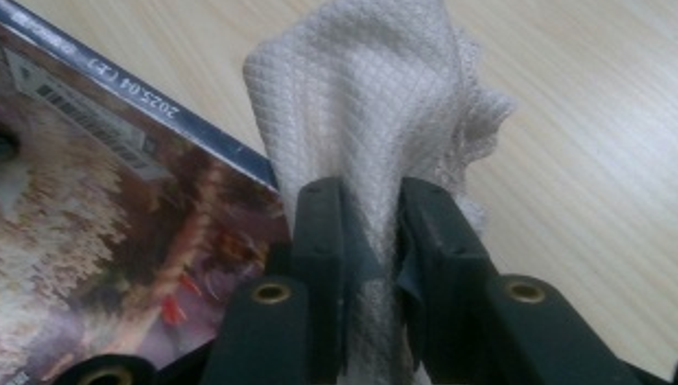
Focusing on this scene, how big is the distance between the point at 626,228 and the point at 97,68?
227 millimetres

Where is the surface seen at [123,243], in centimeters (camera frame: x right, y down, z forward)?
(-8.0, 1.9, 17.5)

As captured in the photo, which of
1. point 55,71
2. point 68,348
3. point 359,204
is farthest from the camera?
point 68,348

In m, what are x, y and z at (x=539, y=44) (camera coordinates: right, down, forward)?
(0.117, -0.087, 0.280)

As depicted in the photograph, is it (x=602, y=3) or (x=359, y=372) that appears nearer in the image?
(x=359, y=372)

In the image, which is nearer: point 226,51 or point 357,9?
point 357,9

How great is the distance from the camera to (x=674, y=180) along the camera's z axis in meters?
0.24

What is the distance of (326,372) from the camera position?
0.08 m

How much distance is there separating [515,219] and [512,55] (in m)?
0.11

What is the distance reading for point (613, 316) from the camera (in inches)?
7.93

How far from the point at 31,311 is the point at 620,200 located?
0.26m

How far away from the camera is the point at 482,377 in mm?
75

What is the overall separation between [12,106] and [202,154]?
0.06 meters

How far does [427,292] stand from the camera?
0.256ft

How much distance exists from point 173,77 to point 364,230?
18.4cm

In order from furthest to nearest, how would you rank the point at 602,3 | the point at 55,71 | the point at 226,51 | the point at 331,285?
the point at 602,3 → the point at 226,51 → the point at 55,71 → the point at 331,285

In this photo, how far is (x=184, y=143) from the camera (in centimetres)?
12.8

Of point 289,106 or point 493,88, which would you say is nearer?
point 289,106

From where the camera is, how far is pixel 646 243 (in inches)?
8.69

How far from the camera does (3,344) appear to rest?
0.16 metres

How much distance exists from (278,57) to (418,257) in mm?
55

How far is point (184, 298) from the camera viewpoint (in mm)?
177

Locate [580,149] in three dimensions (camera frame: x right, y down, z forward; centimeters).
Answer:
(12.3, -2.2, 24.4)
